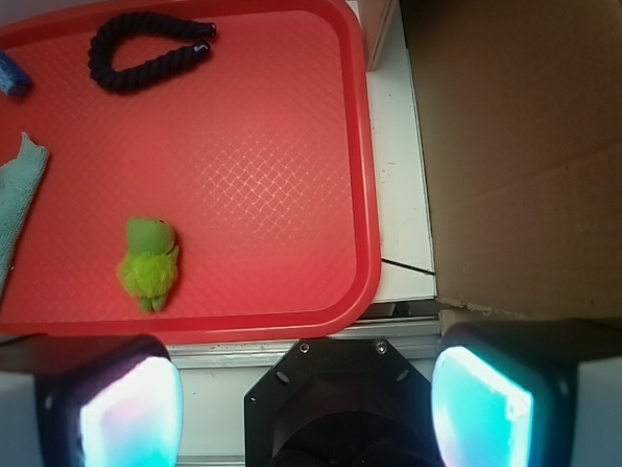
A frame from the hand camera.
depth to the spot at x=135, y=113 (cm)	30.3
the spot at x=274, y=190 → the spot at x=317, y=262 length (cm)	7.3
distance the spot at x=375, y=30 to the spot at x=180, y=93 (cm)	17.8
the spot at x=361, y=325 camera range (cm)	29.5
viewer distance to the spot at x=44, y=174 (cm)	29.5
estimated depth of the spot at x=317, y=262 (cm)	30.0
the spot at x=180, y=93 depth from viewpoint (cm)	30.6
